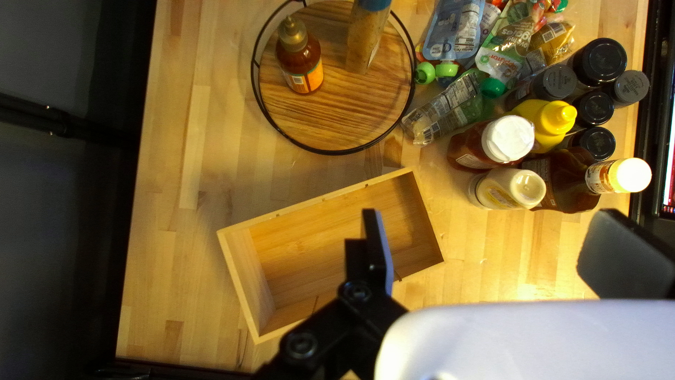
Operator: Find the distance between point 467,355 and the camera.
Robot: 70 millimetres
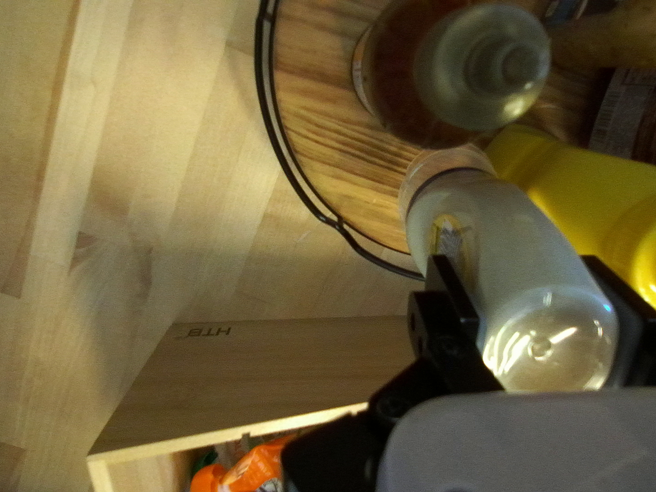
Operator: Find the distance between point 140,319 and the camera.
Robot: 347 millimetres
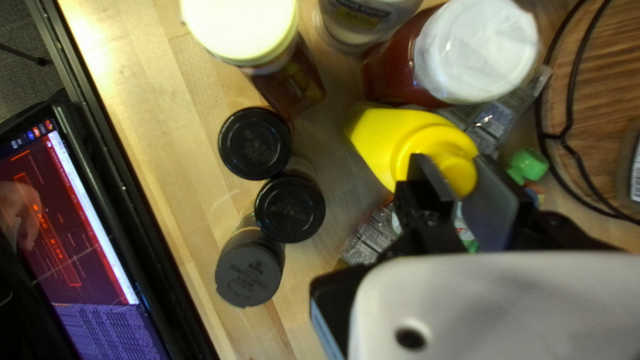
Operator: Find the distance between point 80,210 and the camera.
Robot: 313 millimetres
